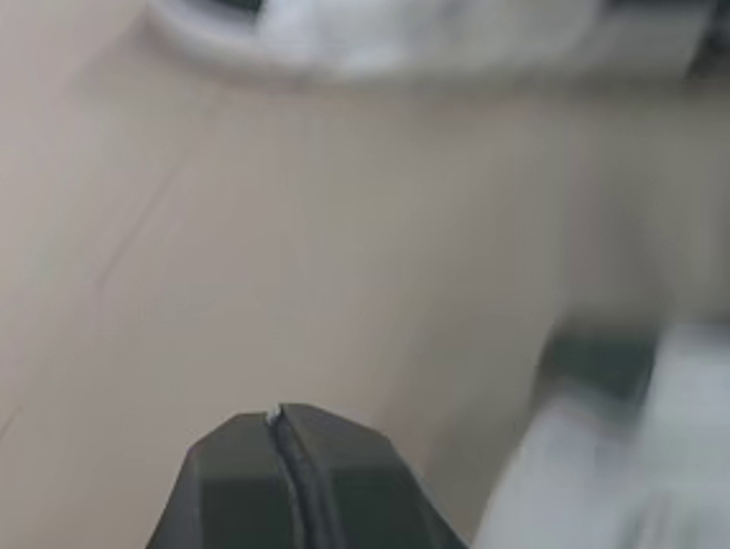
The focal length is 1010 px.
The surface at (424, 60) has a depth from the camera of 33.9 centimeters.
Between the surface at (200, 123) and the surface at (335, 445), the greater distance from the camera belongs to the surface at (200, 123).
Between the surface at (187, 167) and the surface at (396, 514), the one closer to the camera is the surface at (396, 514).
